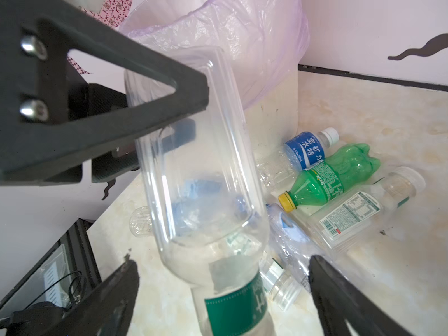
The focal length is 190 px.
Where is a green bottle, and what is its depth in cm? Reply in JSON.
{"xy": [347, 168], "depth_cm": 29.0}
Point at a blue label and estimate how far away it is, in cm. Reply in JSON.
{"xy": [304, 144], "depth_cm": 33.3}
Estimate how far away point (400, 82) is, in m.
0.404
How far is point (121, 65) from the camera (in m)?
0.082
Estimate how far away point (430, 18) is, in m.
0.336
